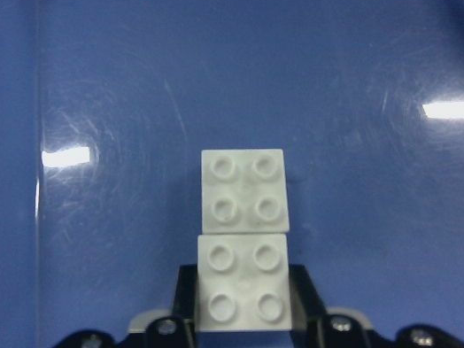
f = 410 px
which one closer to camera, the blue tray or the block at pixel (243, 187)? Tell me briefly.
That's the block.
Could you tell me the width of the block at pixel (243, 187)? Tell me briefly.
Best guess: 0.031 m.
